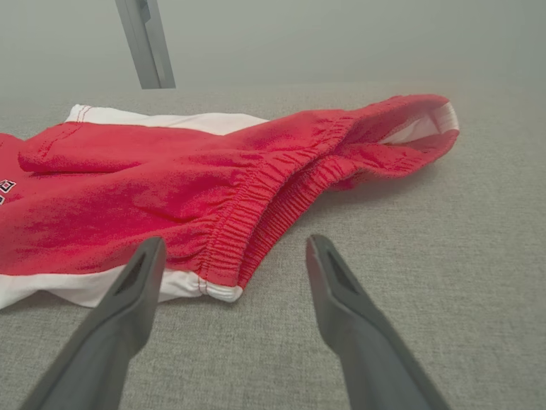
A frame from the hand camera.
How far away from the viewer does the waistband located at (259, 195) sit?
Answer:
Roughly 17 cm.
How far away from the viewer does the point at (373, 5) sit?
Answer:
Roughly 56 cm.
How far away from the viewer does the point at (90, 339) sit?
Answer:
Roughly 7 cm.
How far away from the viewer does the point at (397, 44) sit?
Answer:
Roughly 60 cm.
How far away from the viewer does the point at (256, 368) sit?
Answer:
Roughly 15 cm.
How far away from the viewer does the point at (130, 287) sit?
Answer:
Roughly 8 cm.
